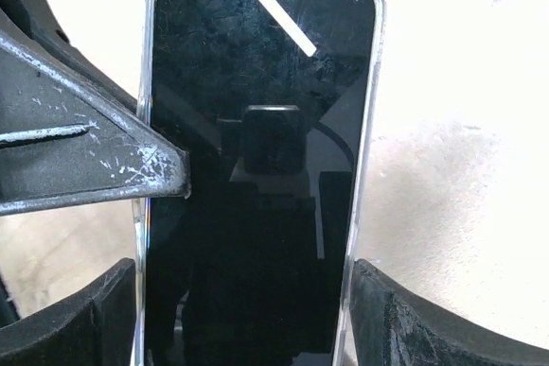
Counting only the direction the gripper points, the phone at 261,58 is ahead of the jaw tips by 4.3 cm.
